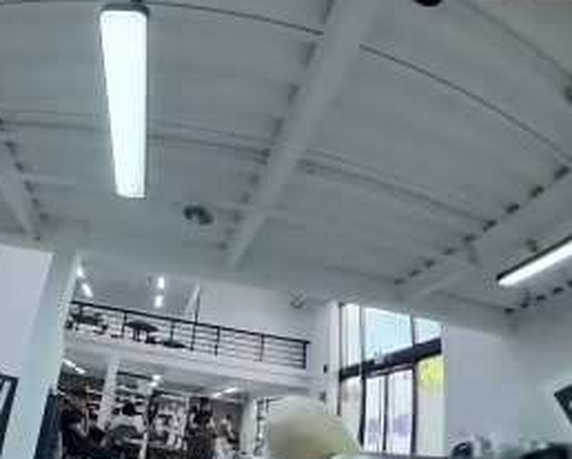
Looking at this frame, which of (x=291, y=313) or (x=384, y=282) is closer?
(x=384, y=282)

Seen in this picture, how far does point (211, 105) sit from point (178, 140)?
1.151 feet

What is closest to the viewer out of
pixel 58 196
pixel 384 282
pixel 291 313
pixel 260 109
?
pixel 260 109

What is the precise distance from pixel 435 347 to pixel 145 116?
241.27 inches

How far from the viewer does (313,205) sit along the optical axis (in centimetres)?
275.5

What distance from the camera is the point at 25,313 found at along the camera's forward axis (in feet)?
9.136

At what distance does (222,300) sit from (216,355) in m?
0.983

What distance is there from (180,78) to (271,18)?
556mm

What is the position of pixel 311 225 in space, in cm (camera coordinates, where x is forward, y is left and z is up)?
(299.6, -21.1, 3.7)

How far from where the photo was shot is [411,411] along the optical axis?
6025mm

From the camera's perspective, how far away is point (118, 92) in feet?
4.532

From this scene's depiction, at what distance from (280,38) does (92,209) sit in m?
2.043

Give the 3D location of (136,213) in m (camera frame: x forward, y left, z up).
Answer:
(2.722, 1.248, 0.172)

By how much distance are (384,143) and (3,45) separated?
2.259 m

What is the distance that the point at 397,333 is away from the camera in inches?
272.54

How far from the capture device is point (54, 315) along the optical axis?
89.16 inches

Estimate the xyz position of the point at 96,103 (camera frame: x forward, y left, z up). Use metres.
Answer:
(1.772, 1.039, 0.811)

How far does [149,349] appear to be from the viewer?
194.23 inches

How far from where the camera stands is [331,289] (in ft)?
11.667

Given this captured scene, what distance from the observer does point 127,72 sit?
1316mm

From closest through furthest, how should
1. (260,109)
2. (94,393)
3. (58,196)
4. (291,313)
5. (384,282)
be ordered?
(260,109), (58,196), (384,282), (94,393), (291,313)

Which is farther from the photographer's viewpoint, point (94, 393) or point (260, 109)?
point (94, 393)

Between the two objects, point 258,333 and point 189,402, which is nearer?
point 189,402
